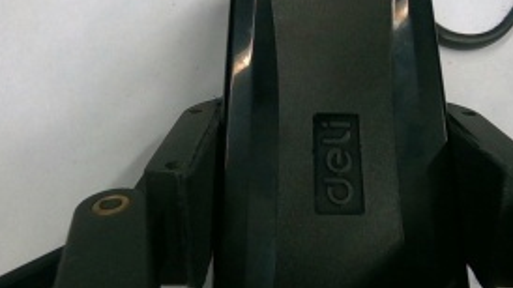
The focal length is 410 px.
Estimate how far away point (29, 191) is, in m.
0.114
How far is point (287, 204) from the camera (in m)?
0.074
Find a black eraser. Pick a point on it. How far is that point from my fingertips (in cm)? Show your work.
Where the fingertips would meet: pixel (326, 131), depth ≈ 11.4 cm
Black eraser: pixel (330, 133), depth ≈ 7.8 cm
Forward = object depth - fingertip depth = 7.8 - 11.4 = -3.6 cm
Right of the fingertips ≈ -0.2 cm
Down from the fingertips ≈ -0.2 cm
Straight-line distance = sqrt(forward^2 + right^2 + down^2) = sqrt((-3.6)^2 + (-0.2)^2 + (-0.2)^2) = 3.6 cm
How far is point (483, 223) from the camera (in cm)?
7.0
